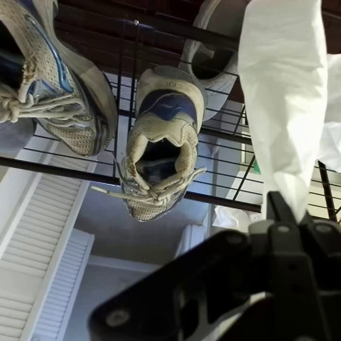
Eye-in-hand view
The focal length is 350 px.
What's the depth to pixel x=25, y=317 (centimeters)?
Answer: 158.4 cm
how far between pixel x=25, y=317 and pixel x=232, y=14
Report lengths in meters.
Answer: 1.546 m
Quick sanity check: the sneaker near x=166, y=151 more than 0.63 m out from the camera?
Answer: no
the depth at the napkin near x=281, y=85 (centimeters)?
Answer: 15.9 cm
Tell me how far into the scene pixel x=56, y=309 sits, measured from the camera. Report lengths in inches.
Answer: 96.5 in
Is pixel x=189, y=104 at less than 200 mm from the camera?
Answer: no
